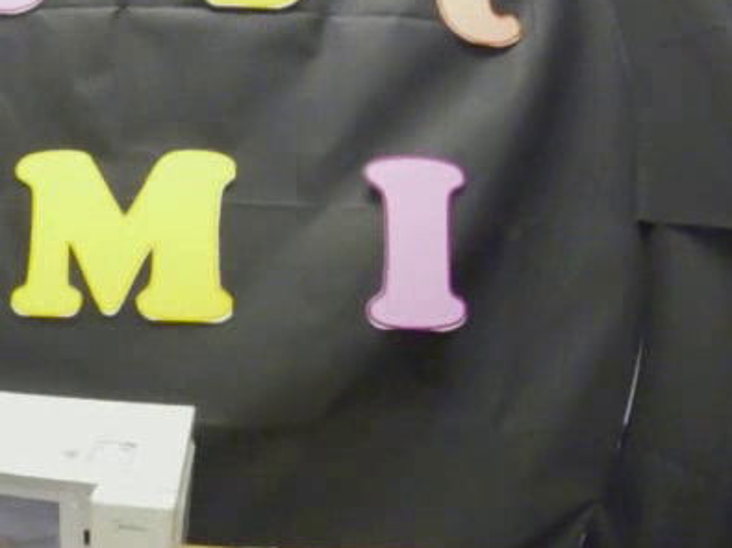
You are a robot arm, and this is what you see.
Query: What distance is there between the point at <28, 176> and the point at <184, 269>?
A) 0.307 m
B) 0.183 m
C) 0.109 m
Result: A)
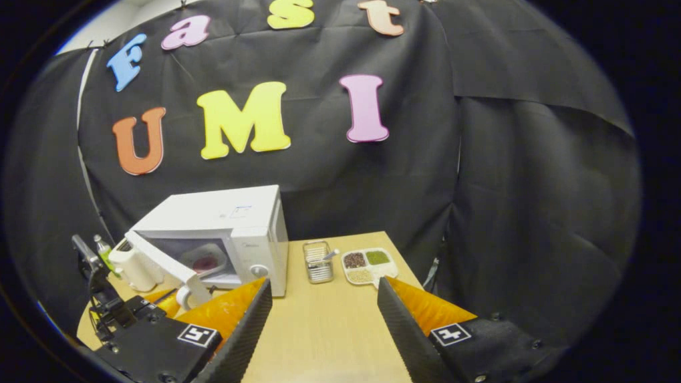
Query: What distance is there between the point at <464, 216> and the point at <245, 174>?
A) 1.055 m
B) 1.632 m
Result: A)
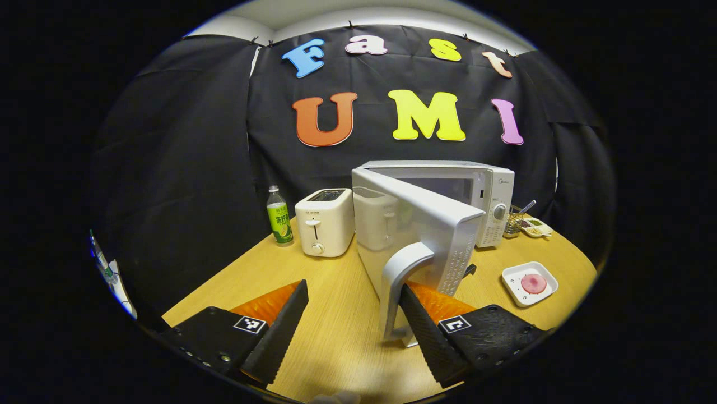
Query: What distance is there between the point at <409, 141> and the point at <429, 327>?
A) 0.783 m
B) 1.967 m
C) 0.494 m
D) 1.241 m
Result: A)
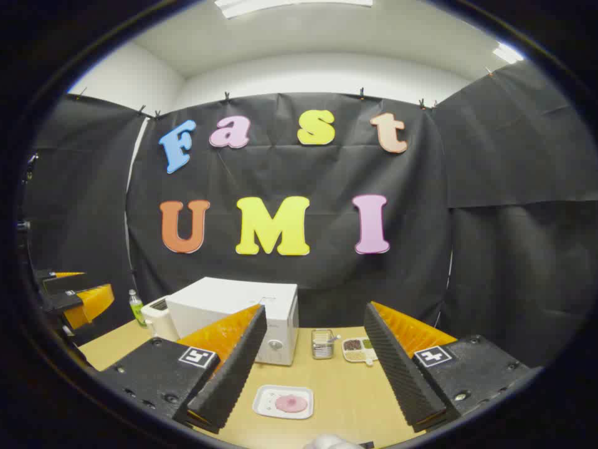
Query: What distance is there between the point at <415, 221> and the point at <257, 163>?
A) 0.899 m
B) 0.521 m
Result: A)
